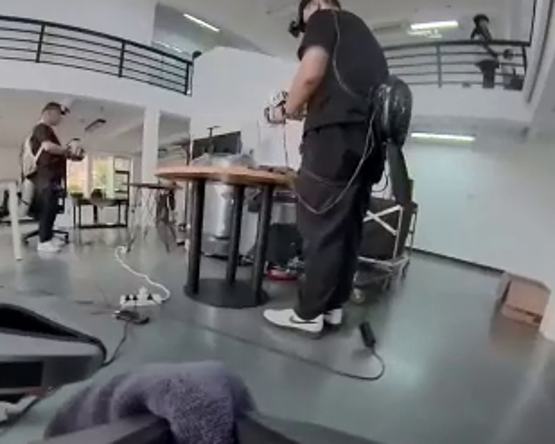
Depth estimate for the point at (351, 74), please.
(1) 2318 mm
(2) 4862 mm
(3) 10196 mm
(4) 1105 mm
(4) 1105 mm
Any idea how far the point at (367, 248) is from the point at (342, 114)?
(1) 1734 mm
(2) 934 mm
(1) 1734 mm
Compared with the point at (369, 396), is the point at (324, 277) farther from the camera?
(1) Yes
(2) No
(1) Yes
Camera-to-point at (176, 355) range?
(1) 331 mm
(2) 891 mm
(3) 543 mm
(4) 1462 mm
(2) 891 mm
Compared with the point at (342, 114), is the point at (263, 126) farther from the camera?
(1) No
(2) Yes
(2) Yes
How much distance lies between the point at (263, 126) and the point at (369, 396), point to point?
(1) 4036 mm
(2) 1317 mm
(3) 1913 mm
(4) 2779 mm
(1) 4036 mm
